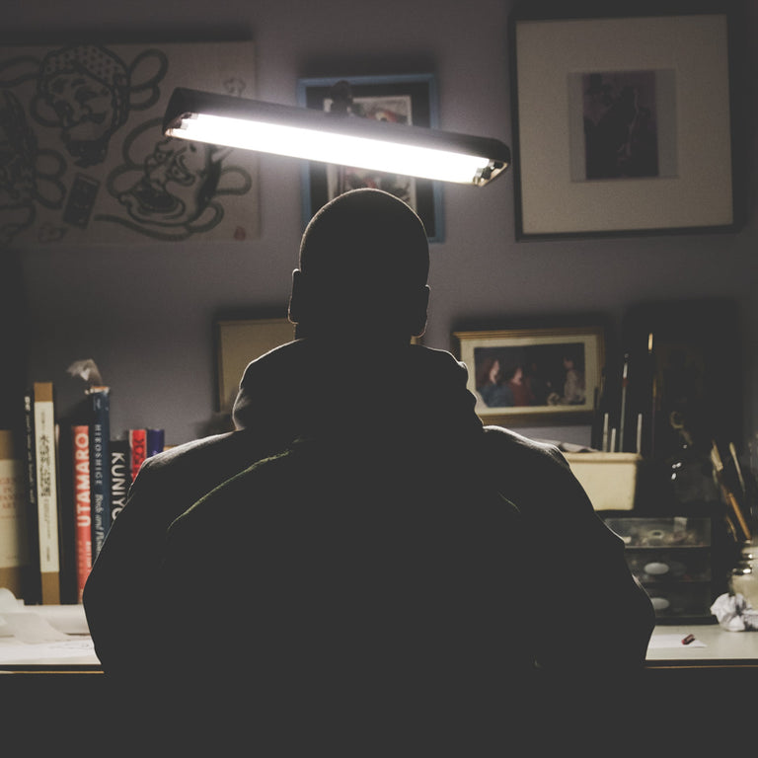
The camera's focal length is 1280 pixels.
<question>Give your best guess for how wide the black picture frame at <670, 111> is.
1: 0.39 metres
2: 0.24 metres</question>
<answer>1: 0.39 metres</answer>
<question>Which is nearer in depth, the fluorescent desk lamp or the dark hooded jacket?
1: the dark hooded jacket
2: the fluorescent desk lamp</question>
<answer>1: the dark hooded jacket</answer>
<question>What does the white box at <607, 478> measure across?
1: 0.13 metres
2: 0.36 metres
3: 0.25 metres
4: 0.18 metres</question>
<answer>1: 0.13 metres</answer>
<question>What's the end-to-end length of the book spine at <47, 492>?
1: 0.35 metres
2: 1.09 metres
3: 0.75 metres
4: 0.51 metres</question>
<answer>1: 0.35 metres</answer>
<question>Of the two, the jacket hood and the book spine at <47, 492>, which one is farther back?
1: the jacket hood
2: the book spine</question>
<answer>2: the book spine</answer>
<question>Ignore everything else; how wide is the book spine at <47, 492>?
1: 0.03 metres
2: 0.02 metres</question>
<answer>1: 0.03 metres</answer>
